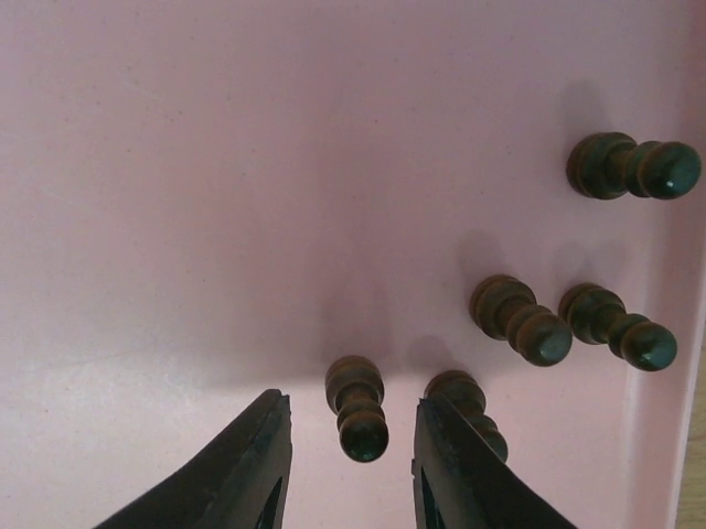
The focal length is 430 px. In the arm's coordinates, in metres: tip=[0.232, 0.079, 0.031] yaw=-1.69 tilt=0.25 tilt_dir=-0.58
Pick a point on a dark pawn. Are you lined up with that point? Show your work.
Dark pawn: at (597, 316)
Going straight down, the gripper lands at: (358, 416)
Offset right in the picture ≈ 0.060 m
Offset up in the picture ≈ 0.018 m
Picture right, in the arm's axes = (cos(yaw), sin(yaw)) = (cos(-1.69), sin(-1.69)) = (-0.119, -0.993)
Picture up, in the arm's axes = (-sin(yaw), cos(yaw)) = (0.993, -0.119)
Move = offset right × picture right + offset up × picture up = 0.060 × (-0.119, -0.993) + 0.018 × (0.993, -0.119) = (0.011, -0.062) m
New position = tip + move = (0.232, 0.079) + (0.011, -0.062) = (0.243, 0.017) m
Length of the move = √(0.011² + (-0.062)²) = 0.063 m
Lined up (within 0.02 m)? 0.063 ≥ 0.02, so no
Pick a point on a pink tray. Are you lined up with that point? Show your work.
Pink tray: at (256, 190)
Going straight down, the gripper lands at: (358, 416)
Offset right in the picture ≈ -0.022 m
Offset up in the picture ≈ 0.049 m
Picture right, in the arm's axes = (cos(yaw), sin(yaw)) = (cos(-1.69), sin(-1.69)) = (-0.119, -0.993)
Picture up, in the arm's axes = (-sin(yaw), cos(yaw)) = (0.993, -0.119)
Move = offset right × picture right + offset up × picture up = -0.022 × (-0.119, -0.993) + 0.049 × (0.993, -0.119) = (0.051, 0.016) m
New position = tip + move = (0.232, 0.079) + (0.051, 0.016) = (0.283, 0.095) m
Length of the move = √(0.051² + 0.016²) = 0.053 m
Lined up (within 0.02 m)? 0.053 ≥ 0.02, so no
